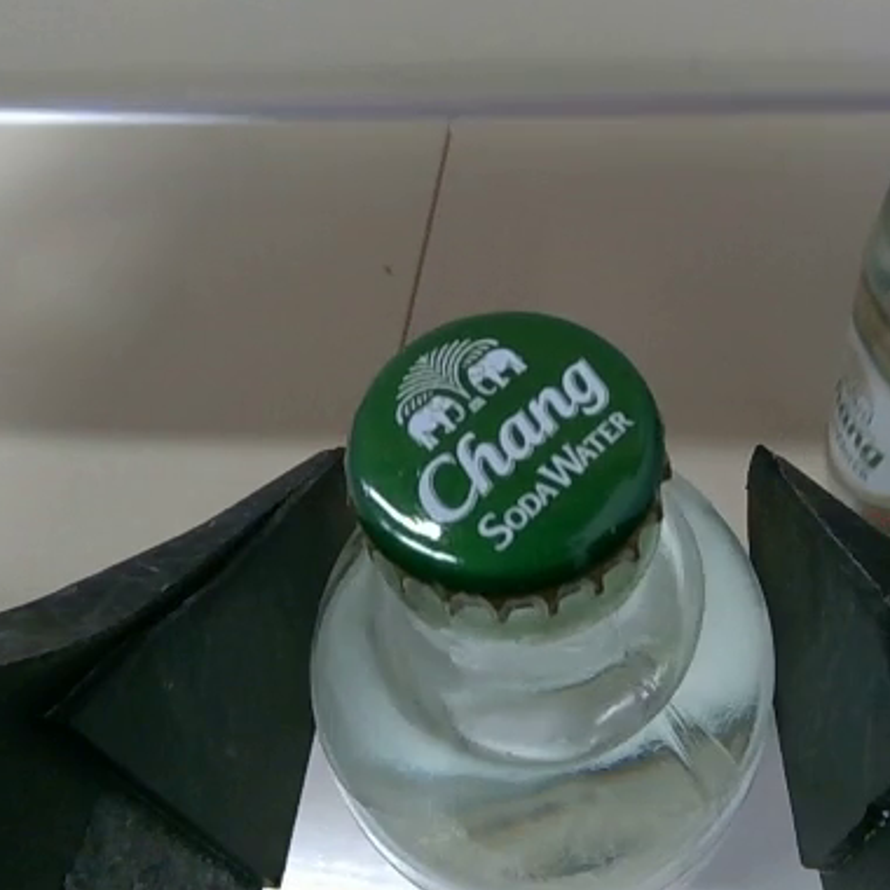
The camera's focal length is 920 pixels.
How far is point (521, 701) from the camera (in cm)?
12.0
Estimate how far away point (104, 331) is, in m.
0.336
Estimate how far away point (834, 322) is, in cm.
32.2
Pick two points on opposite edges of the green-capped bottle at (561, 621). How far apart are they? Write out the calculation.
Real span: about 6.2 cm
Opposite edges: (326, 599), (769, 641)
Span in pixels = sqrt((769 - 326)^2 + (641 - 599)^2) = 445 px
